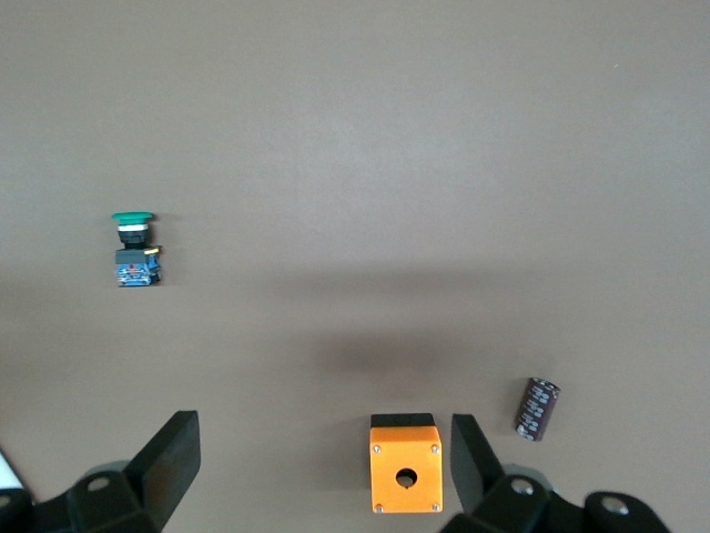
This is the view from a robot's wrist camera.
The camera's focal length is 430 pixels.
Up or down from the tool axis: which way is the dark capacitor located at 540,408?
down
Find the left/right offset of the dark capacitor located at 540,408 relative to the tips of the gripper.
21.2 centimetres right
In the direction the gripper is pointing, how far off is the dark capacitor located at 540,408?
roughly 28.5 centimetres
